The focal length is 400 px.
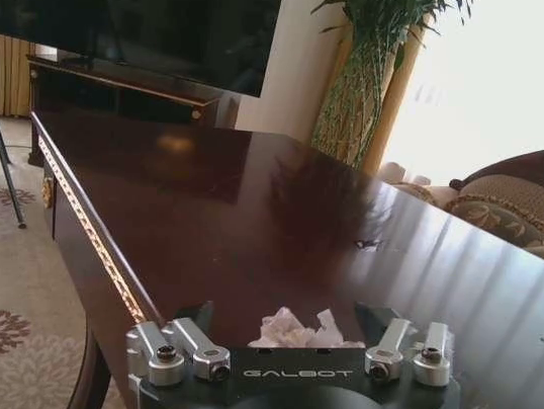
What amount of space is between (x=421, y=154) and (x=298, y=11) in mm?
1183

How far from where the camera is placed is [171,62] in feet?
7.42

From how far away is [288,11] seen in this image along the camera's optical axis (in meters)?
2.49

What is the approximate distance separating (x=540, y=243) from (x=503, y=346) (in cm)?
126.2

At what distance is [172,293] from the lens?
0.24 meters

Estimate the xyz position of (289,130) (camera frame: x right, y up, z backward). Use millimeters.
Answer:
(130, 539, -2916)

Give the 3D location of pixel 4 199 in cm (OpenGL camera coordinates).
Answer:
(-130.1, 2.2, -189.4)

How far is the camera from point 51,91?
7.437 ft

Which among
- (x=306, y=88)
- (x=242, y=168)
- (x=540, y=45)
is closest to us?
(x=242, y=168)

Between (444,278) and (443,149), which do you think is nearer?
(444,278)

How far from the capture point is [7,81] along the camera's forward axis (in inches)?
111.88

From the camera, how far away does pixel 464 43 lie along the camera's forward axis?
2.30 meters

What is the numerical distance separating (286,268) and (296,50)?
8.468 feet

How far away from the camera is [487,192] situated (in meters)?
1.58

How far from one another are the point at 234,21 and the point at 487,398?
2.28 meters

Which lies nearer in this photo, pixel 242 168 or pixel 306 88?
pixel 242 168

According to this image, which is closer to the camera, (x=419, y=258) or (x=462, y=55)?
(x=419, y=258)

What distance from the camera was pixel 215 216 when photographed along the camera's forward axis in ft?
1.20

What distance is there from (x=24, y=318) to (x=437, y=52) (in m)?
2.51

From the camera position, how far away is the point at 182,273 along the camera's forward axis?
0.27 metres

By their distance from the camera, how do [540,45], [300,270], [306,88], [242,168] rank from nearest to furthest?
1. [300,270]
2. [242,168]
3. [540,45]
4. [306,88]

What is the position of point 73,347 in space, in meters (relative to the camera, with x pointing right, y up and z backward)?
(-0.599, -0.432, -1.159)

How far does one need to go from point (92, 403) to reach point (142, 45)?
2035 mm
